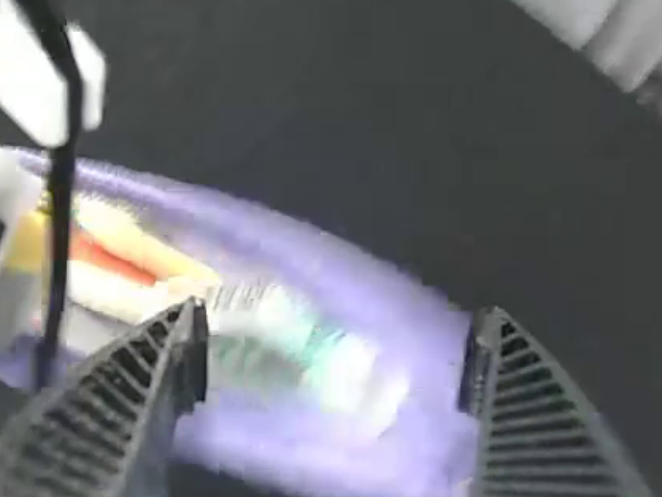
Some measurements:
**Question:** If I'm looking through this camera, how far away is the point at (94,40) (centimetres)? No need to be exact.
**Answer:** 33 cm

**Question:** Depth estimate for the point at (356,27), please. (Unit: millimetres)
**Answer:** 365 mm

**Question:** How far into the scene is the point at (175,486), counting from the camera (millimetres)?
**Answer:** 307 mm

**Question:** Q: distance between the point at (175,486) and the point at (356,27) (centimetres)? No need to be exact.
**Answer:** 24 cm

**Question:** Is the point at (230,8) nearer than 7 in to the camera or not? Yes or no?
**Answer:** no

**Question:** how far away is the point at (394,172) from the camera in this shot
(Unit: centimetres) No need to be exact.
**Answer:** 36 cm

